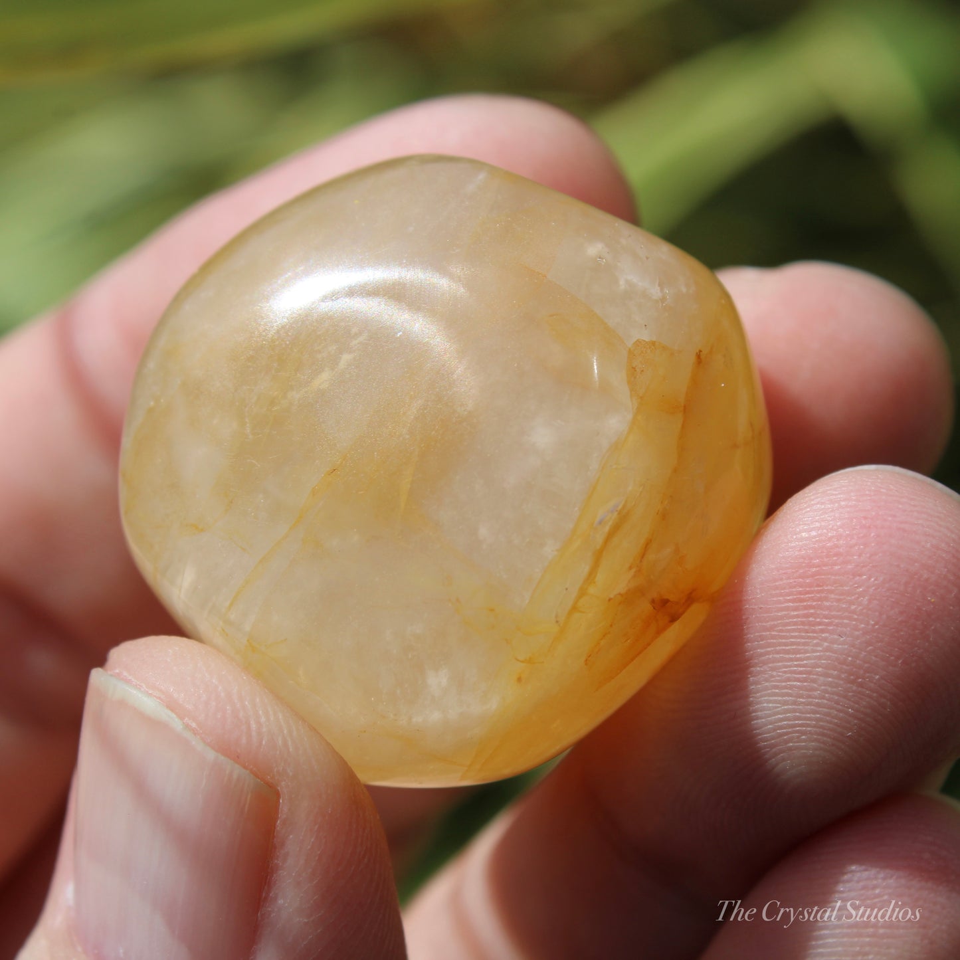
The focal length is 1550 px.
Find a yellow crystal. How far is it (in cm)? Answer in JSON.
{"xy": [446, 464], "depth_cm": 9.4}
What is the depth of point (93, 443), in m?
0.117
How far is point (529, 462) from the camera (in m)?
0.093
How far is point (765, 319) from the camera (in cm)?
11.6
